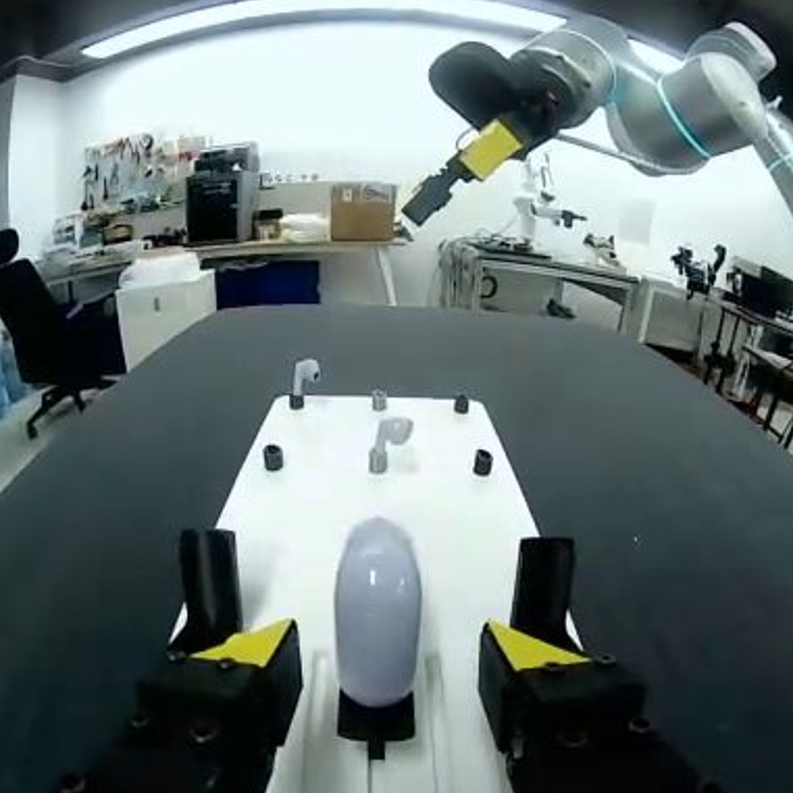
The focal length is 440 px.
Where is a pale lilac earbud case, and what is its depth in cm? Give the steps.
Location: (377, 606)
Endpoints: (334, 612), (421, 612)
Size in pixels = 421 - 334 = 87 px
Actual size ≈ 2.2 cm
Depth = focal length · actual size / size in pixels = 440 · 2.2 / 87 = 11.1 cm
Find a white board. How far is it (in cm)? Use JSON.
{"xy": [433, 494], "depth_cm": 23.4}
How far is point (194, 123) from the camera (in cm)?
219.0
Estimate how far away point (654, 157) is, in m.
0.31
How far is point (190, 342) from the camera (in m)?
0.48
